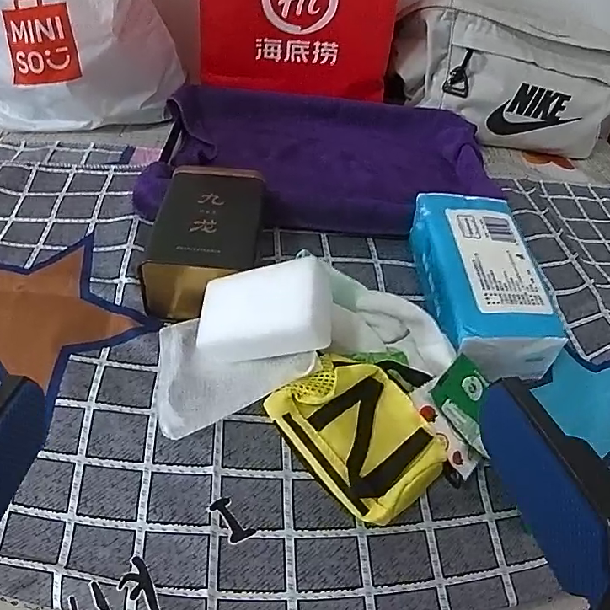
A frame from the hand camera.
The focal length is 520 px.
Query: Would the white plastic bag at (73, 49) be on the right or left hand side of a person looking over the camera's shoulder?
A) right B) left
Result: B) left
Query: Claim one says the white foam block at (270, 311) is the smaller object; claim two says the white plastic bag at (73, 49) is the smaller object. Which is wrong, claim one or claim two?
A) claim one B) claim two
Result: B) claim two
Query: For a close-range photo scan at the same distance, which of the white plastic bag at (73, 49) or the white foam block at (270, 311) would take fewer shots to cover completely?
A) the white plastic bag B) the white foam block
Result: B) the white foam block
